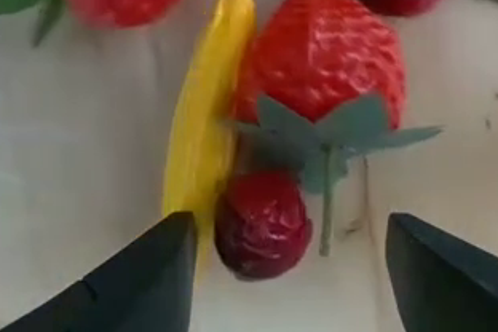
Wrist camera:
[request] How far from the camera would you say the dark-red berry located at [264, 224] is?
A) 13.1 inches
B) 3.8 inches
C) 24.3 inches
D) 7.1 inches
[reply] B
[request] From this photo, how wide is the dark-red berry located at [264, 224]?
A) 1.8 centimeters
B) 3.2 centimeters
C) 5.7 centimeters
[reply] A
